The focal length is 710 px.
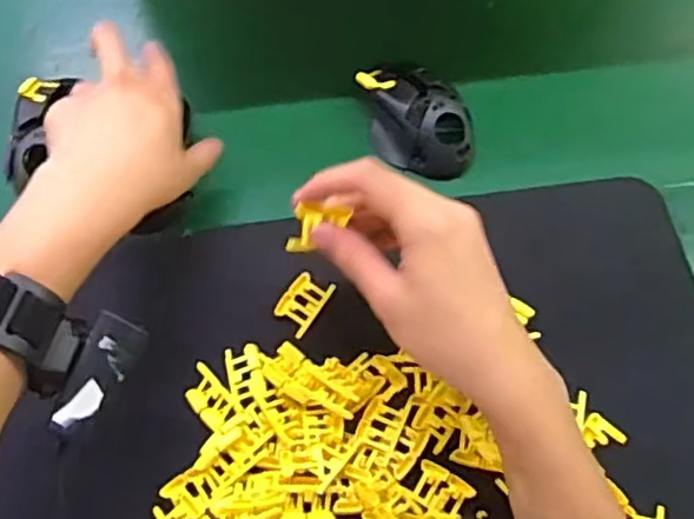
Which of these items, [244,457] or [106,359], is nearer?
[106,359]

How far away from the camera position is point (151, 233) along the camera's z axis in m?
0.535

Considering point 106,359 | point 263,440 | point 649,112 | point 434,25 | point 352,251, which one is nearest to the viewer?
point 106,359

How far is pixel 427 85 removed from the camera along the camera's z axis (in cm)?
56.6

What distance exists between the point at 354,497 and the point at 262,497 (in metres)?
0.056

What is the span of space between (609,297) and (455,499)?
26.4cm

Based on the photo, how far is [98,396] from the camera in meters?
0.352

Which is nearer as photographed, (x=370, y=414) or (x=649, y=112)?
(x=370, y=414)

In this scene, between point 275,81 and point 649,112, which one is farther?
point 275,81

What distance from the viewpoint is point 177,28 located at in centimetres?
71.4

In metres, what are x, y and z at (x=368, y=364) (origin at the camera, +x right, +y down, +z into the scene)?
(0.013, 0.070, 0.465)

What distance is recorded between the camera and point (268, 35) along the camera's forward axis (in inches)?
28.79

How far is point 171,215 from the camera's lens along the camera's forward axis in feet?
1.780

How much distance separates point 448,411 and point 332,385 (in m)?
0.075

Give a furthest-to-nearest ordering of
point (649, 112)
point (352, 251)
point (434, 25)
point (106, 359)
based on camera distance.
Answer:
point (434, 25) > point (649, 112) > point (352, 251) > point (106, 359)

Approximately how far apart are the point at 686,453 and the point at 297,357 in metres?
0.303

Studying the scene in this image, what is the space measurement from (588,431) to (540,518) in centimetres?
10.3

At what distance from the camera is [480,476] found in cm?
43.5

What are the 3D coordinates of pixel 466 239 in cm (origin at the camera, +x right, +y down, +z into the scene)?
(6.1, -1.0, 37.6)

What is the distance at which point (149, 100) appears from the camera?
425 mm

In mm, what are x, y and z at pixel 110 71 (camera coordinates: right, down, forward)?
(-150, -118, 443)

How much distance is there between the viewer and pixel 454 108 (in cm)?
54.7

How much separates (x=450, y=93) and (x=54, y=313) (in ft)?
1.159
